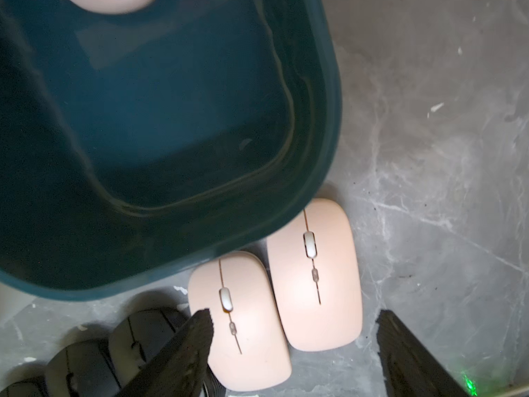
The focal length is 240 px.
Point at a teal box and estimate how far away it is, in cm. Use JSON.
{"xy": [165, 142], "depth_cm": 14.8}
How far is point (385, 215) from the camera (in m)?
0.169
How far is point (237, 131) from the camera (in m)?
0.148
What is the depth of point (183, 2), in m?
0.132
